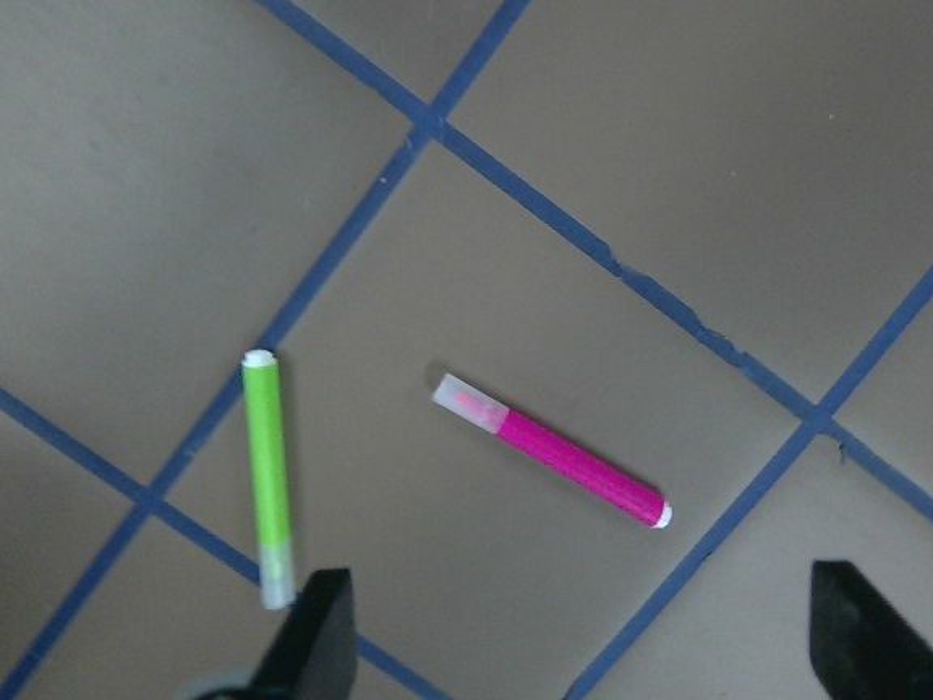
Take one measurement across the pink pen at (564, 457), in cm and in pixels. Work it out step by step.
Physical size ~ 13.2 cm
Edge pixels: (440, 386), (670, 518)
Apparent size = sqrt((670 - 440)**2 + (518 - 386)**2) = 265 px
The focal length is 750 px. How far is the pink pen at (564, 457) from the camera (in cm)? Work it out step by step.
Depth = focal length * physical size / apparent size = 750 * 13.2 / 265 = 37.4 cm
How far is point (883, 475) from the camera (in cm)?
37.7
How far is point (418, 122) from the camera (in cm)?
35.2
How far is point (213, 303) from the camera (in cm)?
36.8
